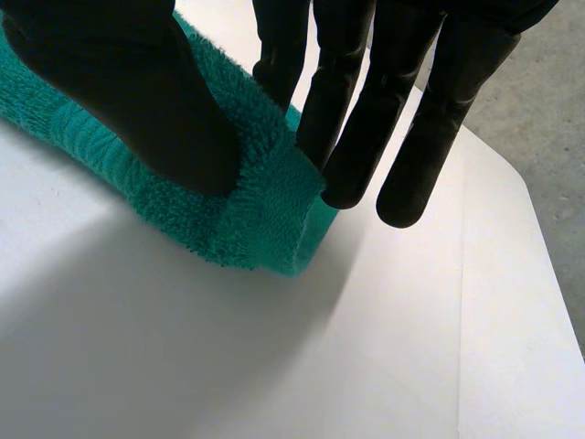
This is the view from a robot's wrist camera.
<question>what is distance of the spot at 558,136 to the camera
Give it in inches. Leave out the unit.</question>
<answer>21.8</answer>
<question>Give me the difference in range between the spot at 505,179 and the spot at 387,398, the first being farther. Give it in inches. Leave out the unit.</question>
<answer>13.7</answer>
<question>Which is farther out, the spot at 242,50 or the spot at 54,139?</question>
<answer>spot at 242,50</answer>
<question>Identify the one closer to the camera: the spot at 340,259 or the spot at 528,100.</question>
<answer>spot at 340,259</answer>
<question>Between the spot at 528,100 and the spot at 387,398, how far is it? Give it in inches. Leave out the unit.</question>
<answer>22.3</answer>
